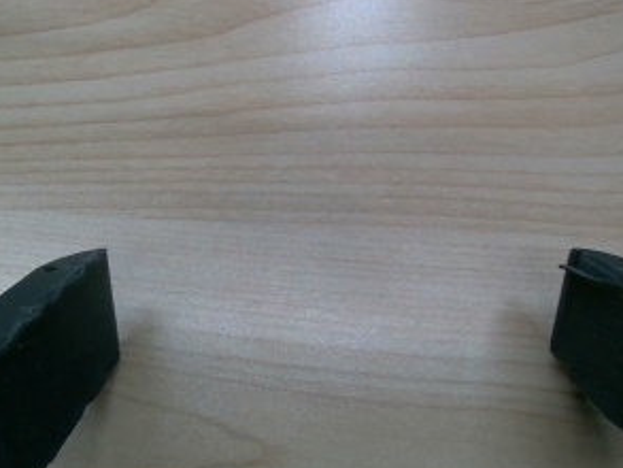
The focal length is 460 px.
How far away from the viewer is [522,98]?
5.25 inches

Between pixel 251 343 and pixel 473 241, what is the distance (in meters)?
0.057

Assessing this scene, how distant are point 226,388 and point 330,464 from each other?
0.083ft

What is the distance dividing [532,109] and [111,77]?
0.397 ft

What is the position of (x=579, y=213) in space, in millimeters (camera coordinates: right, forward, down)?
(66, 116, -5)

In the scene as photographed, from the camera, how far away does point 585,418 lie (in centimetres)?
9.4

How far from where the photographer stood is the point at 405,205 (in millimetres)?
116

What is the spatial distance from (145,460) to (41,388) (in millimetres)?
34

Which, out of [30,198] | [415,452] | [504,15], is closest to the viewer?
[415,452]

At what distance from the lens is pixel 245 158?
0.121 metres

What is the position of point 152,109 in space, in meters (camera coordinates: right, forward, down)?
(-0.045, 0.128, -0.035)

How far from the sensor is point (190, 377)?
3.75 inches

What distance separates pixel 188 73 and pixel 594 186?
0.377 feet

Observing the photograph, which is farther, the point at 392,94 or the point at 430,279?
the point at 392,94

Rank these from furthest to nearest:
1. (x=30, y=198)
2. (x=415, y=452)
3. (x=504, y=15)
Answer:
(x=504, y=15) > (x=30, y=198) > (x=415, y=452)

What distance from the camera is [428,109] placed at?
5.14 inches

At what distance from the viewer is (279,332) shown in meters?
0.100

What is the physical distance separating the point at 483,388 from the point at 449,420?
10 mm

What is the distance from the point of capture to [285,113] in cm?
12.9

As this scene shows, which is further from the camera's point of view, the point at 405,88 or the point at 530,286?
the point at 405,88

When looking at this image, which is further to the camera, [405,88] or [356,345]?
[405,88]

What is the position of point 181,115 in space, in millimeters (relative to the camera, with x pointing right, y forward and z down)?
(-36, 128, -33)

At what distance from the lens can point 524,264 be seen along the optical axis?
10.9 cm
